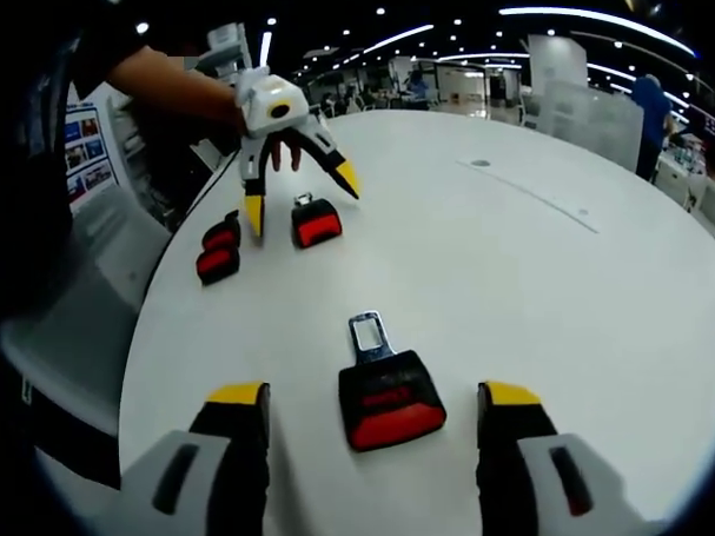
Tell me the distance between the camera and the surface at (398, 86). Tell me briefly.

The depth is 4.68 meters.

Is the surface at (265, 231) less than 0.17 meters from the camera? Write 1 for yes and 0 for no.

0

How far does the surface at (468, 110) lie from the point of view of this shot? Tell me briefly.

Somewhere near 4.58 meters.

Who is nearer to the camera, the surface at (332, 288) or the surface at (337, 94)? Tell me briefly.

The surface at (332, 288) is closer to the camera.

